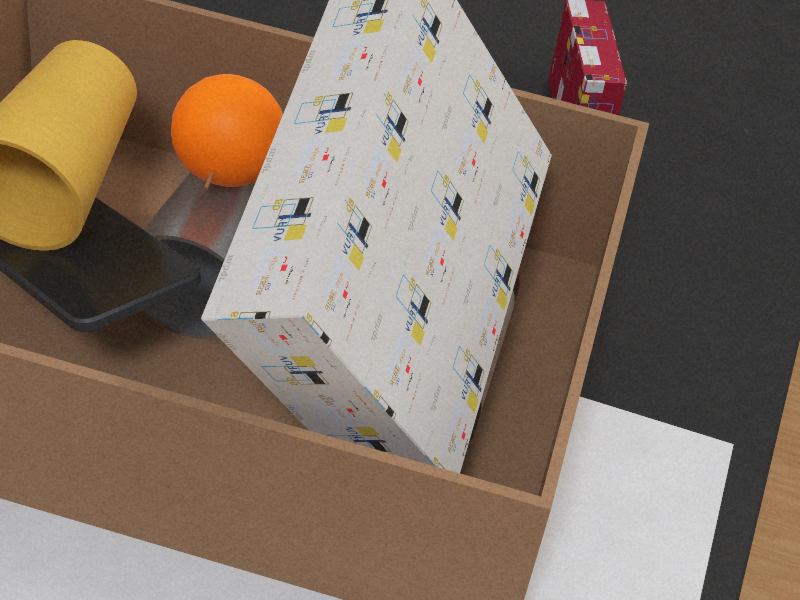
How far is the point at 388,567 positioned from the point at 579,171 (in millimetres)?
299

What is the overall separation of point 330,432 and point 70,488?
0.144m

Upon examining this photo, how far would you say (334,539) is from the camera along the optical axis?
2.585ft

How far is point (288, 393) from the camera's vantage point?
2.494 feet

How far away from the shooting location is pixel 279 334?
0.711 meters

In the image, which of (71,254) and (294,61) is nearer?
(71,254)

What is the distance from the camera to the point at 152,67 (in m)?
1.000

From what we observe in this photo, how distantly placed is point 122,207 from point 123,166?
0.039 meters

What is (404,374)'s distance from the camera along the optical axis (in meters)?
0.761

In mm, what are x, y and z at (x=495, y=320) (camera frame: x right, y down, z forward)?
(51, 11, 842)

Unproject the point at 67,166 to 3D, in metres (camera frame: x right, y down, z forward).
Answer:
(-0.173, -0.070, 0.821)

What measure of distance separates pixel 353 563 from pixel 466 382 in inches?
4.28

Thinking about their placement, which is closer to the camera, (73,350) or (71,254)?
(71,254)

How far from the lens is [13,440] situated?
803 mm

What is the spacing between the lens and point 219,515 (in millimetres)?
800

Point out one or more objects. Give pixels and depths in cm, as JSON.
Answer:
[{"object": "cup", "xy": [64, 134], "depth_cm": 83.0}]

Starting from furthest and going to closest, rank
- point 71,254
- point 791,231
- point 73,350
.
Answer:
point 791,231 → point 73,350 → point 71,254

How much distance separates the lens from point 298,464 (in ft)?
2.475
